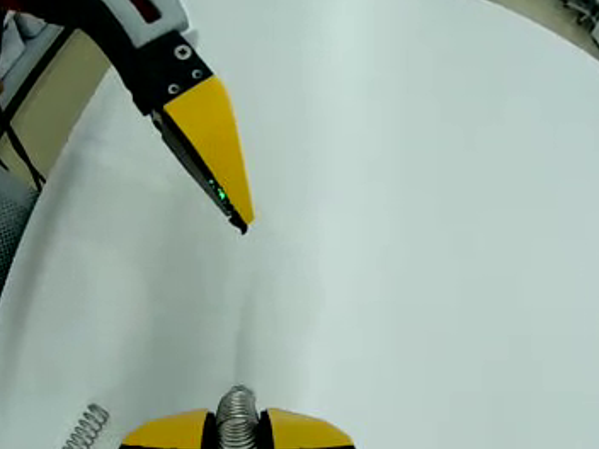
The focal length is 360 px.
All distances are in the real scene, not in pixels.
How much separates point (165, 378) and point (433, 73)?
1.242 feet

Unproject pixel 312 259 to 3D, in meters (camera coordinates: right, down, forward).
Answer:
(0.009, 0.024, 0.243)

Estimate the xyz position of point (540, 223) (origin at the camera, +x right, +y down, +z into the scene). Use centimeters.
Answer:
(22.8, -0.4, 28.1)

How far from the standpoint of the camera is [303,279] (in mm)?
236

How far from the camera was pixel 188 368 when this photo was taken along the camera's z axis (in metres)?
0.202

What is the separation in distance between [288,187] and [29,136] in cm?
145.1

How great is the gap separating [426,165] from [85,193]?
11.05 inches

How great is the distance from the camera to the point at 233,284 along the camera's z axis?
23.0cm

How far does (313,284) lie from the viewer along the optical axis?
0.235 metres

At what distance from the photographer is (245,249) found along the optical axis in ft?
0.791

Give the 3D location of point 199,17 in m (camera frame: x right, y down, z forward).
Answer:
(-0.106, -0.246, 0.360)

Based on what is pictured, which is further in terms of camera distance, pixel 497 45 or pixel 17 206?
pixel 497 45

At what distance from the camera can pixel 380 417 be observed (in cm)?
20.2

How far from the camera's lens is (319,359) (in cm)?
21.4

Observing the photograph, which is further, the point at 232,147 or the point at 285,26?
the point at 285,26

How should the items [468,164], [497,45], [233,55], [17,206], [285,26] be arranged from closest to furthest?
1. [17,206]
2. [468,164]
3. [233,55]
4. [285,26]
5. [497,45]

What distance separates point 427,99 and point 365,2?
0.188 meters

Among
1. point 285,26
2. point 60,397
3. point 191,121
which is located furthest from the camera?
point 285,26

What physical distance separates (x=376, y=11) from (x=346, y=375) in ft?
1.372

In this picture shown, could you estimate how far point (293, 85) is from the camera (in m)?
0.315

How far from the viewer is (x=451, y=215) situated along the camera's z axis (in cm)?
27.2

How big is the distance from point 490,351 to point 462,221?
4.06 inches

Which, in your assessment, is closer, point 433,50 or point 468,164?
point 468,164
